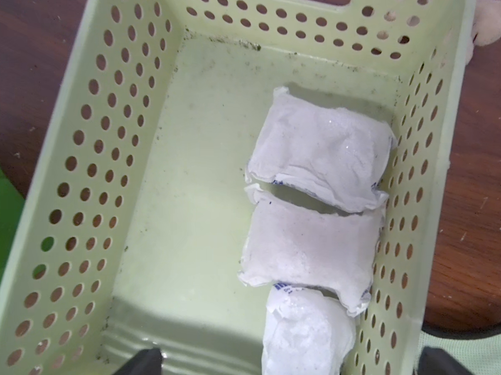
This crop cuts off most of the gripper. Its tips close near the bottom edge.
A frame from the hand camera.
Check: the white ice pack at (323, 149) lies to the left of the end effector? no
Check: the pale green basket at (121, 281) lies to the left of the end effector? yes
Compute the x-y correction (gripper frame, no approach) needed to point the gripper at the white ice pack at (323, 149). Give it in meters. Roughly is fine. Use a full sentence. The gripper should go 0.03 meters to the right and 0.03 meters up.
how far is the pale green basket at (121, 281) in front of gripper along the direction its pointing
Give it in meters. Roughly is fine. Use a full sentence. Counting only the direction the gripper points, the pale green basket at (121, 281) is ahead of the jaw tips by 0.11 meters.
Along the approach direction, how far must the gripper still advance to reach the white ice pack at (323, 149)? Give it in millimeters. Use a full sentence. Moving straight along its axis, the tool tip reaches the level of the white ice pack at (323, 149) after 131 millimeters.
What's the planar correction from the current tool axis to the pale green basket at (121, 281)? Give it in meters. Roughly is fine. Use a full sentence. Move the gripper 0.13 meters to the left and 0.06 meters down.
